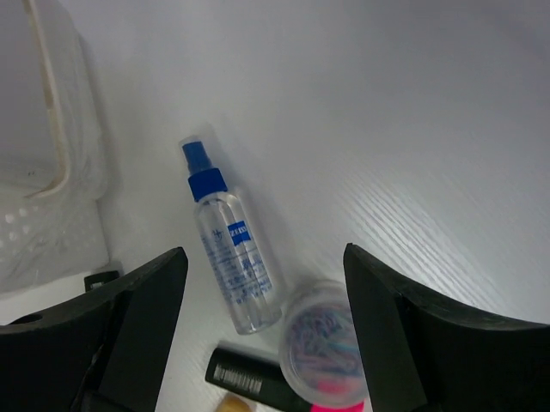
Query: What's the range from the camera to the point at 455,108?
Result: ~23.3 cm.
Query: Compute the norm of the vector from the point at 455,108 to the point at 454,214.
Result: ~7.3 cm.
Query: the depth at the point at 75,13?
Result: ~25.4 cm.
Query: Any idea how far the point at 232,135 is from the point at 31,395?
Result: ~20.3 cm.
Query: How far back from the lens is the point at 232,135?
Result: ~24.3 cm.
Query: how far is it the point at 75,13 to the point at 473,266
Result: ~34.3 cm.
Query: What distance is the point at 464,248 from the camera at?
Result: ~23.0 cm.
